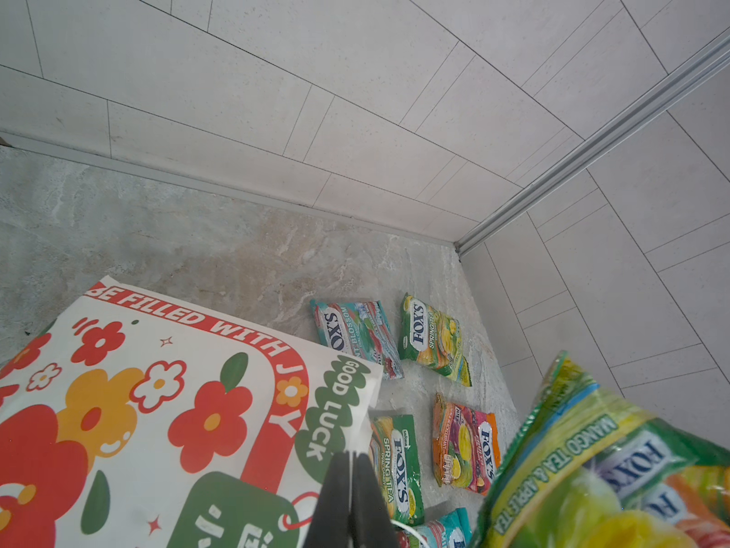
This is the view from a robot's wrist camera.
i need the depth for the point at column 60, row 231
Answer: The camera is 34.4 centimeters from the point at column 60, row 231.
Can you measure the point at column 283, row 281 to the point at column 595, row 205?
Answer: My estimate is 64.3 centimeters.
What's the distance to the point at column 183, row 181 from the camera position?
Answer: Looks like 47.1 centimeters.
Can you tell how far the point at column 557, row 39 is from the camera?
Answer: Looks like 47.9 centimeters.
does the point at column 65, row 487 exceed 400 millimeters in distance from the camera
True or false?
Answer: False.
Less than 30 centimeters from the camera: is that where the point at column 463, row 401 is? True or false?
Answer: False.
